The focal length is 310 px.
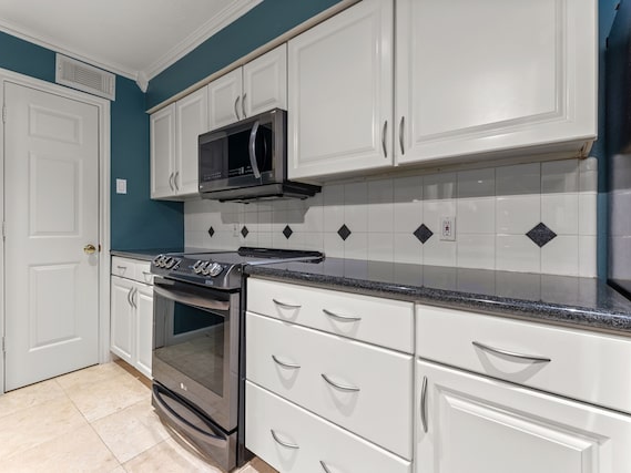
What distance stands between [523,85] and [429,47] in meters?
0.38

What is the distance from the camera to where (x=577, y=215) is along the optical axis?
3.81 ft

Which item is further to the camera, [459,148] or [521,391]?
[459,148]

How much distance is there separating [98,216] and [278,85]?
1.90 meters

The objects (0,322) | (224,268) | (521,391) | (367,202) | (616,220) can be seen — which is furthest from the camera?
(0,322)

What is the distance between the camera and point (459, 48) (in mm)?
1116

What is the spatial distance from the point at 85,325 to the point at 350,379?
2.42m

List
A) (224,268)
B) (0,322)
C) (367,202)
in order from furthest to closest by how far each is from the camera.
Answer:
(0,322)
(367,202)
(224,268)

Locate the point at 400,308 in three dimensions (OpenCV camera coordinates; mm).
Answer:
(265, 223, 961)

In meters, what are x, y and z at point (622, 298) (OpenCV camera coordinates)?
(0.82, 0.17, 0.82)

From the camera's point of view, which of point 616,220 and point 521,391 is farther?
point 616,220

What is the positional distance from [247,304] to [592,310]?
119 cm

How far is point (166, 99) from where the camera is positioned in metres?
2.64

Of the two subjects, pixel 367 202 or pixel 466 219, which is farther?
pixel 367 202

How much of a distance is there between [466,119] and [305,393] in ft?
3.91

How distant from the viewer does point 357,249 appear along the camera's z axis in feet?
5.73

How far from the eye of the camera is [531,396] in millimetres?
744

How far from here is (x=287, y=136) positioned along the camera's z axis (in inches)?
65.3

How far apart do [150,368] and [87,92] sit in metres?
2.19

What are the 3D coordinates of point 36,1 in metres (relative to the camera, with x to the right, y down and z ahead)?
(-1.72, -1.45, 1.94)

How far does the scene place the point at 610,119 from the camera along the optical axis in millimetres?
1052

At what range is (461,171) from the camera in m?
1.41

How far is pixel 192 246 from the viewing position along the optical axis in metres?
2.92
